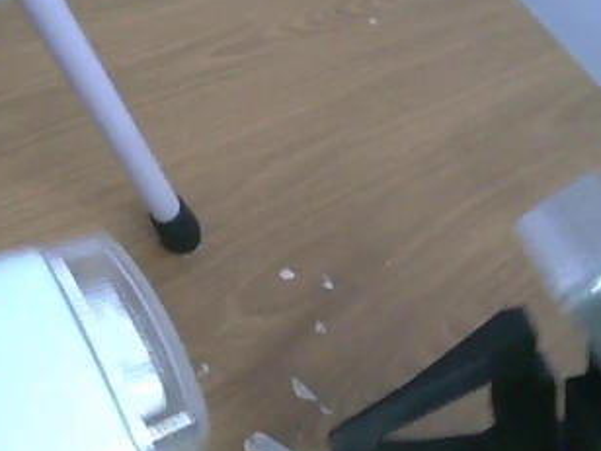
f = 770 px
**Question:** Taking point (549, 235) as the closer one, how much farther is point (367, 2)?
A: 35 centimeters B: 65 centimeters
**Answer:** A

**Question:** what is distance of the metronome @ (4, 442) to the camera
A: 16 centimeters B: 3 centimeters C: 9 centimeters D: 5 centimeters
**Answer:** C

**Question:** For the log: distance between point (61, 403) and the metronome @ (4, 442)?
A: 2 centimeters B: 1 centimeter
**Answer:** B

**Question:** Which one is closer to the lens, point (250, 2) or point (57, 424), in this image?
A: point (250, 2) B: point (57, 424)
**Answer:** B

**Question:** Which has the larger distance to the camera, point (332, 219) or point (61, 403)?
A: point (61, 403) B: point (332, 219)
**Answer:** B

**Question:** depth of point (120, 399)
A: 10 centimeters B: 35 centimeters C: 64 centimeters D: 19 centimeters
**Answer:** A

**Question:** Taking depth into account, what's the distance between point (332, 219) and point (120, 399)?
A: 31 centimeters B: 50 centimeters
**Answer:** A

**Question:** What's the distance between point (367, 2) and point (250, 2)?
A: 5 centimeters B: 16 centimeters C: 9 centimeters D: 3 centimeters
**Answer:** C

